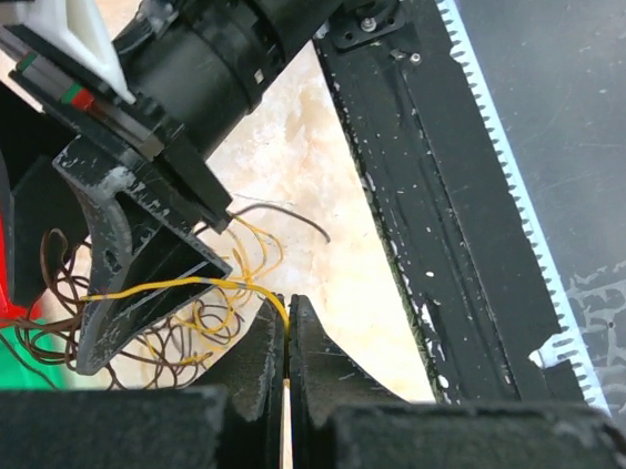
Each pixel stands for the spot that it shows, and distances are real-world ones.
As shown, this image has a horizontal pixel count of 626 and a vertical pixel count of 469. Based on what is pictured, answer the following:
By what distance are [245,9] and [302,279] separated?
0.288 metres

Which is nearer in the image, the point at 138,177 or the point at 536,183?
the point at 138,177

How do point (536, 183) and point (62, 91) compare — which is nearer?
point (62, 91)

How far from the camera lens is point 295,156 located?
17.60 inches

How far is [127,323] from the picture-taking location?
0.201m

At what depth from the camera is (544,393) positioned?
0.419 meters

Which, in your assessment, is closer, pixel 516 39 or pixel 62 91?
pixel 62 91

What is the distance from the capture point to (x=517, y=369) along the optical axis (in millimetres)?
421

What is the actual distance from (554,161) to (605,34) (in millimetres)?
125

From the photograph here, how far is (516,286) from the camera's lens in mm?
427

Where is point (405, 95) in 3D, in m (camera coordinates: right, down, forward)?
(0.084, -0.127, 0.447)

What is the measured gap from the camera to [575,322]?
42.5 centimetres

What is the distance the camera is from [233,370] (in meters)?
0.086

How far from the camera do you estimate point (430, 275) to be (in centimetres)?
43.4

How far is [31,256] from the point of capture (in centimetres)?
21.4

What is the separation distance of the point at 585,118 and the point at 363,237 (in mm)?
224

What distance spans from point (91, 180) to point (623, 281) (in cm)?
44.8

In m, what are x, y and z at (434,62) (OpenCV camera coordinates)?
(0.110, -0.156, 0.445)

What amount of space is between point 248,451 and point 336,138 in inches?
16.45

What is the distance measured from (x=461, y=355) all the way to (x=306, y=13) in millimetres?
332

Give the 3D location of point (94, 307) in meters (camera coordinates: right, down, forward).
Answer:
(-0.085, 0.029, 0.182)
